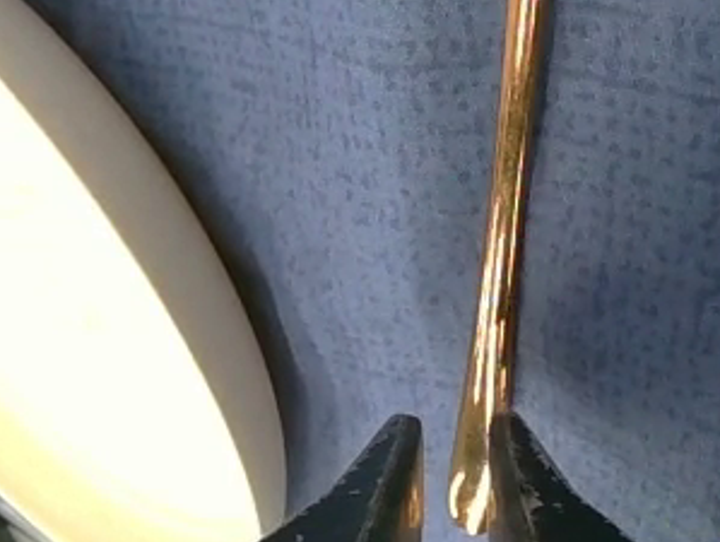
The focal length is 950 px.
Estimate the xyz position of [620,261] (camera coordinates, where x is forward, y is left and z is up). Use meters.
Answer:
(0.121, -0.034, 0.001)

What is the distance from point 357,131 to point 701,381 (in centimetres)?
6.1

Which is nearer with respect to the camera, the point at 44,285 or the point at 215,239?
the point at 215,239

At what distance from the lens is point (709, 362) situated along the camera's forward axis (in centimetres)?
11.9

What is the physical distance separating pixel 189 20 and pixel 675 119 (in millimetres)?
83

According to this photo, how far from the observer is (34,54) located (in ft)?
0.53

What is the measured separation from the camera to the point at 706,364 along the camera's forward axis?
0.12 m

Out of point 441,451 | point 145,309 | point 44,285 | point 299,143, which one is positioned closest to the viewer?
point 299,143

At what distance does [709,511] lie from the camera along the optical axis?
13.4cm

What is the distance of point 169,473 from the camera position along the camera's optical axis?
0.27 m

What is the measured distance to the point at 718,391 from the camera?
4.75 inches

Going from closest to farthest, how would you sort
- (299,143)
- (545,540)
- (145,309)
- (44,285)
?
(545,540)
(299,143)
(145,309)
(44,285)

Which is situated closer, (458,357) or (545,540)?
(545,540)

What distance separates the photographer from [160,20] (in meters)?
0.16

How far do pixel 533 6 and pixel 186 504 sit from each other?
19.7 cm

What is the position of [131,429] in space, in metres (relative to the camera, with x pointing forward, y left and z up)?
(0.273, 0.063, -0.045)

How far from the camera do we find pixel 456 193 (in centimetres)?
13.4

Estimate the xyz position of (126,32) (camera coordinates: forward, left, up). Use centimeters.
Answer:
(16.8, 3.9, 4.0)

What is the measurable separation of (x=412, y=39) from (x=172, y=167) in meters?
0.07

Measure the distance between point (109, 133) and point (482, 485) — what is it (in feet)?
0.29

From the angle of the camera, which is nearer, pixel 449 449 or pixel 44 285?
pixel 449 449

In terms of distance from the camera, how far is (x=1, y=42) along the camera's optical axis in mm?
158

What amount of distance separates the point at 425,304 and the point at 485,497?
0.04 metres
